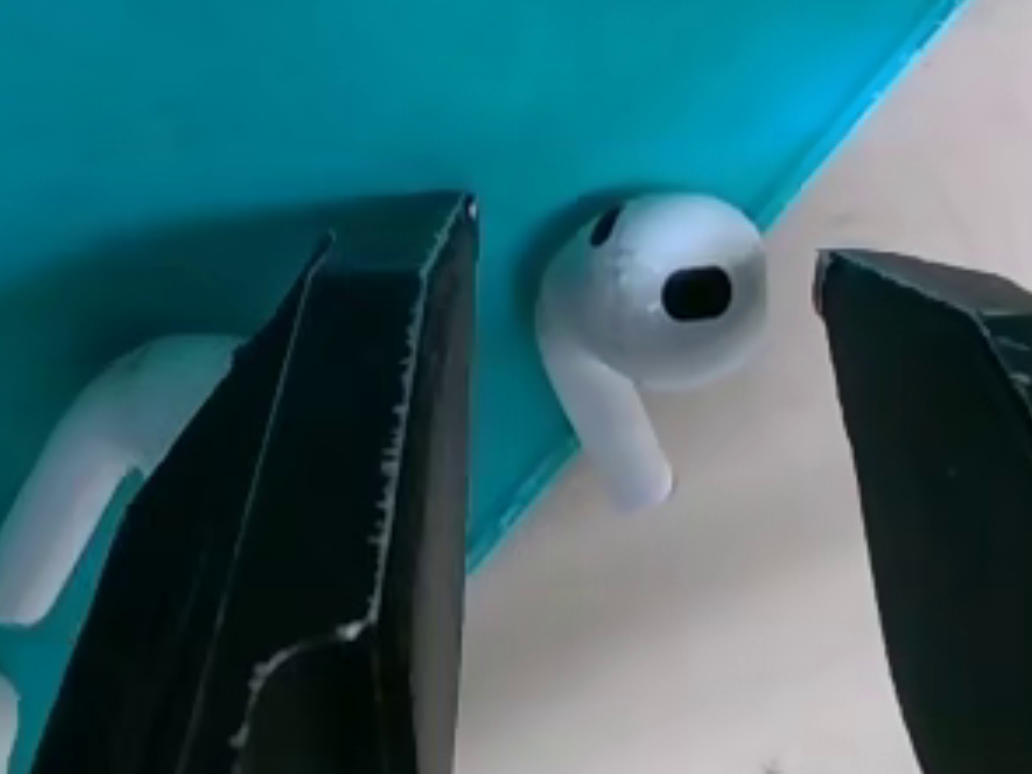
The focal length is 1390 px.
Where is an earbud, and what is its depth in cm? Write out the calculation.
Position in the image: (652, 299)
Endpoints: (578, 429), (717, 202)
Span in pixels = √((717 − 578)² + (429 − 202)²) = 266 px
Physical span ≈ 2.1 cm
Distance from the camera = focal length × physical span / span in pixels = 1390 × 2.1 / 266 = 11.0 cm
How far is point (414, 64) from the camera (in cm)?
9.7
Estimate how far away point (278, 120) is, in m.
0.096
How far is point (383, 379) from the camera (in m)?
0.071
